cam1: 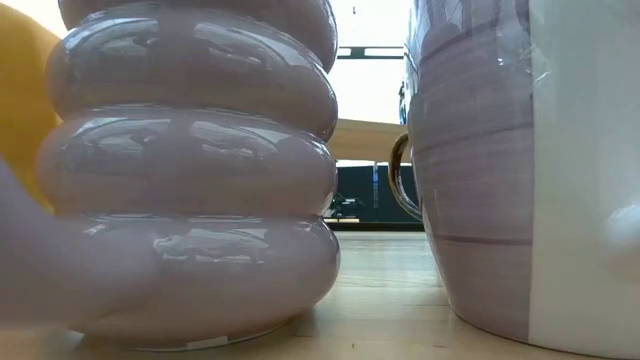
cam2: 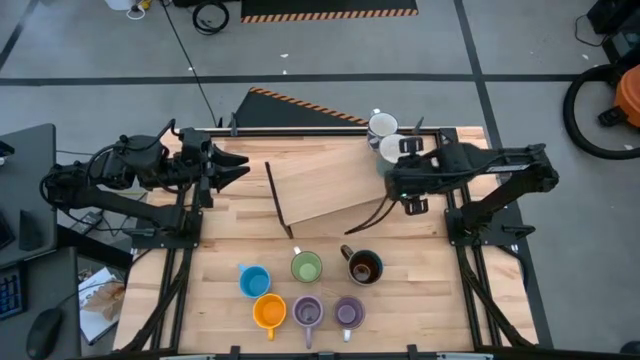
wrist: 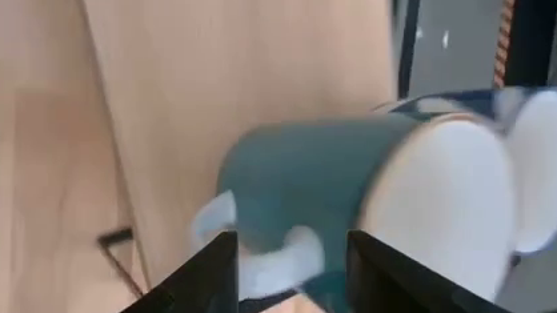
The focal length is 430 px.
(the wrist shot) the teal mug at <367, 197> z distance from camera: 15.7 cm
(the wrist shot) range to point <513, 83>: 214.0 cm
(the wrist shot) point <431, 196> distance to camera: 16.8 cm
